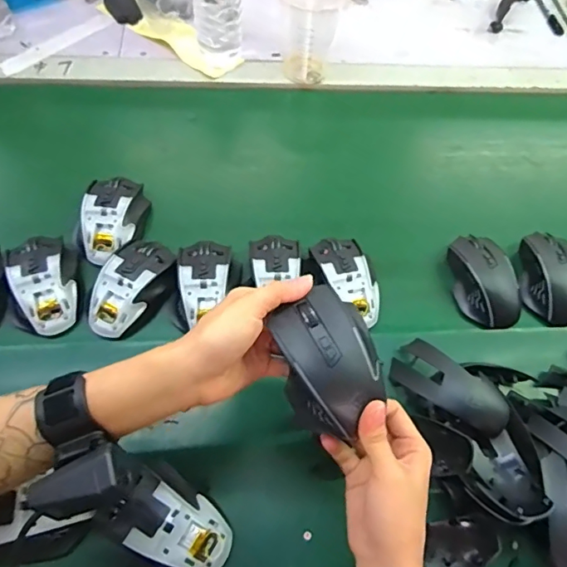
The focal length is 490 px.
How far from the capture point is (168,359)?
334mm

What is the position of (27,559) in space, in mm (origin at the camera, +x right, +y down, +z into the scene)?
(-203, 220, 393)

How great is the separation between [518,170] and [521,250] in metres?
0.147

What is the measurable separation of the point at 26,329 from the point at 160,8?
0.537 m

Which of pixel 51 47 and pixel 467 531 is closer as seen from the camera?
pixel 467 531

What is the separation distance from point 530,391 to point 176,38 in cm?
69.1

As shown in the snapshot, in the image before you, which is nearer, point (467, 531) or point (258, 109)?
point (467, 531)

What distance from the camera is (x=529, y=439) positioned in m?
0.449

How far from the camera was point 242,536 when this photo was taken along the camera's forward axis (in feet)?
1.401

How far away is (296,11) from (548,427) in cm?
58.9

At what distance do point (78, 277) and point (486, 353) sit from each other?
45.0 centimetres

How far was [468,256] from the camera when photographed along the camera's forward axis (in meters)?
0.559

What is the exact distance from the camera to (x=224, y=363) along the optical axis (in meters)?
0.343

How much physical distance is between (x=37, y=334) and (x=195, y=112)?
379mm

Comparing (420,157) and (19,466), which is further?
(420,157)

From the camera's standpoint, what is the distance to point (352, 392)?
35.6 centimetres

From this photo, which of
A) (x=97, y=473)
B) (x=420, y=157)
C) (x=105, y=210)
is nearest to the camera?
(x=97, y=473)

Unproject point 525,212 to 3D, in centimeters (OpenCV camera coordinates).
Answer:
(32.1, -9.4, 63.6)

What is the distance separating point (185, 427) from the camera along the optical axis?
0.476m

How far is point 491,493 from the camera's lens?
0.411 metres

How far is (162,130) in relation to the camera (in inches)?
27.69

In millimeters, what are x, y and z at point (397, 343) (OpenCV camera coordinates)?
(123, 64, 522)

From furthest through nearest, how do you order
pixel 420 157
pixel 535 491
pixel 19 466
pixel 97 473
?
pixel 420 157 > pixel 535 491 > pixel 19 466 > pixel 97 473
